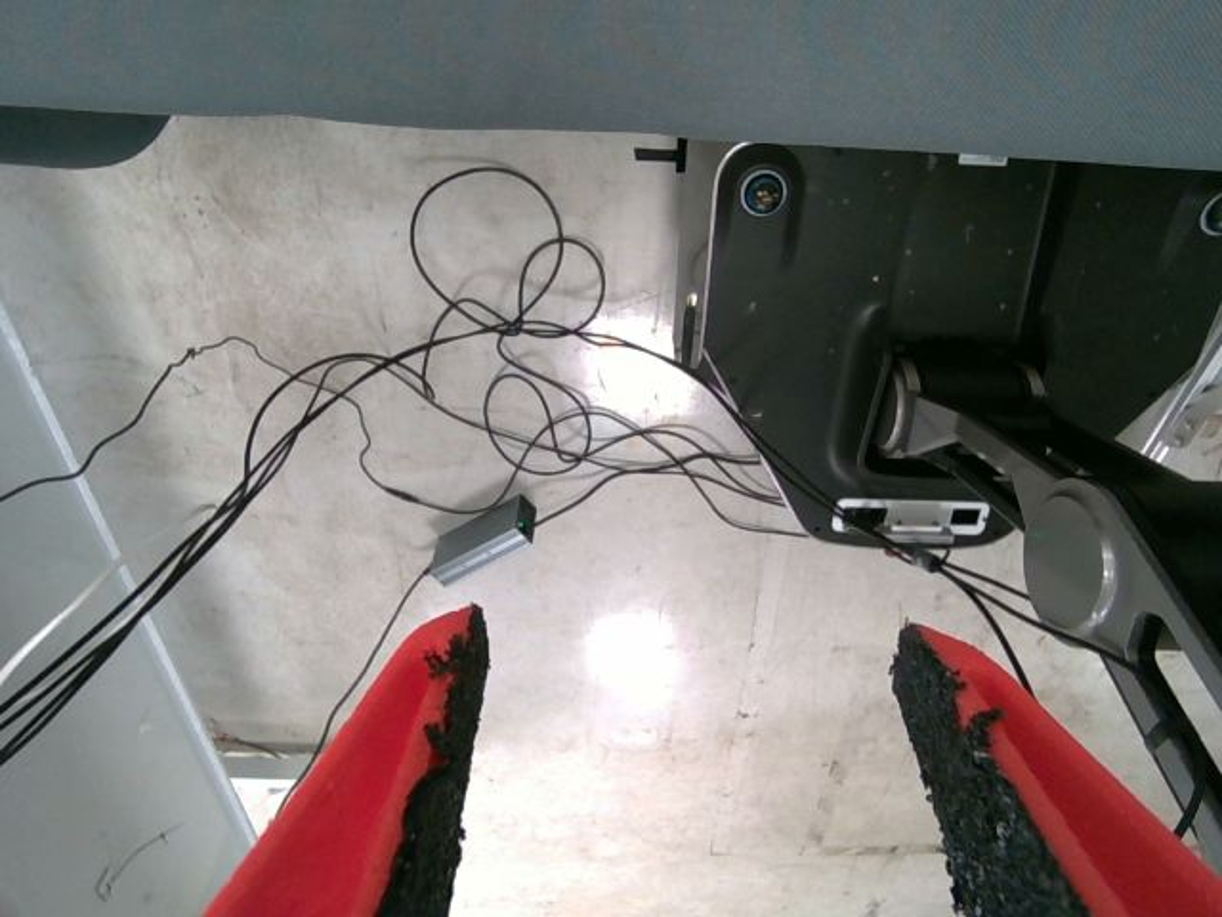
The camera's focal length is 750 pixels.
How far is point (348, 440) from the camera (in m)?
1.313
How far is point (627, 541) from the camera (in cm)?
146.3
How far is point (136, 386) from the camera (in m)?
1.240
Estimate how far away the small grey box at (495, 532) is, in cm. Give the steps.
Physical span ≈ 21.7 cm
Opposite edges: (432, 565), (536, 512)
Span in pixels = sqrt((536 - 432)^2 + (565 - 512)^2) = 117 px
Distance from the camera = focal length * physical span / span in pixels = 750 * 21.7 / 117 = 139.1 cm
